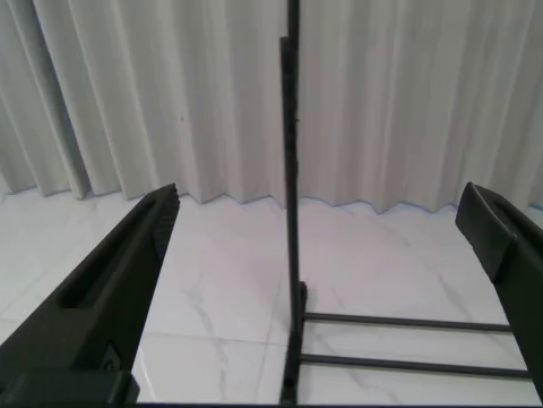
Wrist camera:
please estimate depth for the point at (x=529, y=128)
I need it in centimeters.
The point at (x=529, y=128) sits about 130.4 cm away.
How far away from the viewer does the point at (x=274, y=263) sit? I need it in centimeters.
Maybe 123.9 cm.
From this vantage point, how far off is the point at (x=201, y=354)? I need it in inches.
36.9 in, roughly.
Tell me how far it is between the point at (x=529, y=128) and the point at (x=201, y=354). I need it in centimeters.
The distance is about 136.1 cm.
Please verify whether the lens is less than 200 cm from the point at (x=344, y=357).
yes
